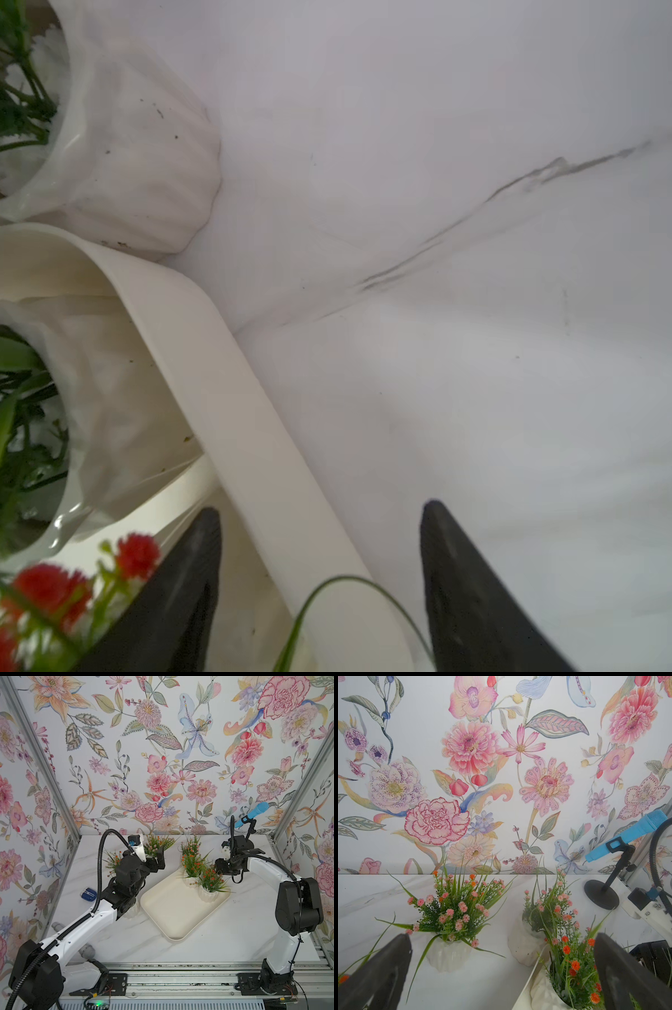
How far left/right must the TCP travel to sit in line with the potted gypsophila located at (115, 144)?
Should be 7.1 cm to the left.
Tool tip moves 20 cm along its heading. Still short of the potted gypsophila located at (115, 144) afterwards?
No.
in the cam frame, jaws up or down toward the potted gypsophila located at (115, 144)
Up from the camera's view.
